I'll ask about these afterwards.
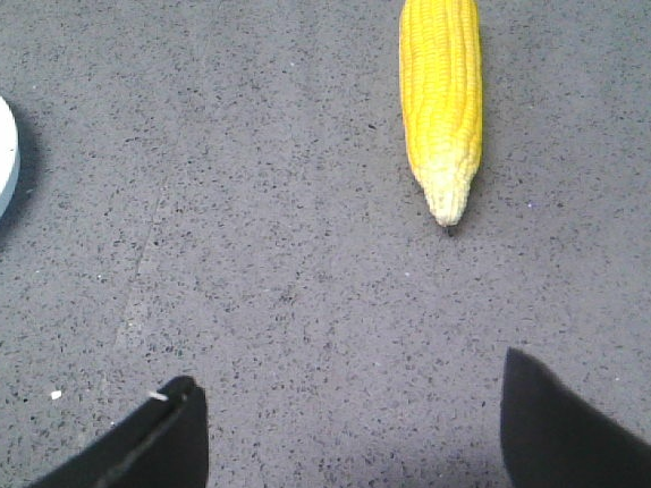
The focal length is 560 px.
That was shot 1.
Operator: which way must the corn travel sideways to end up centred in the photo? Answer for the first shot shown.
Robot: left
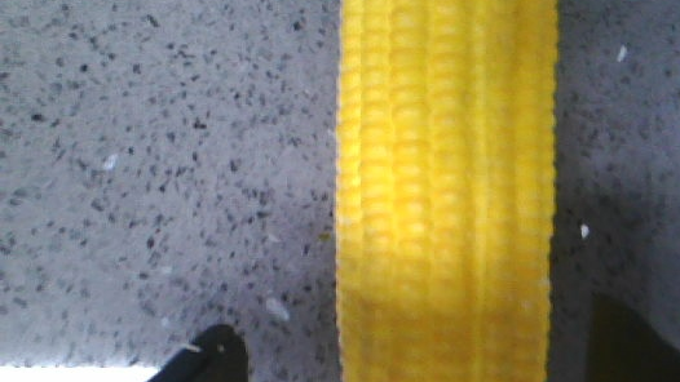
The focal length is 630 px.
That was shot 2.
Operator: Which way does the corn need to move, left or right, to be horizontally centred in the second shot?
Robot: left
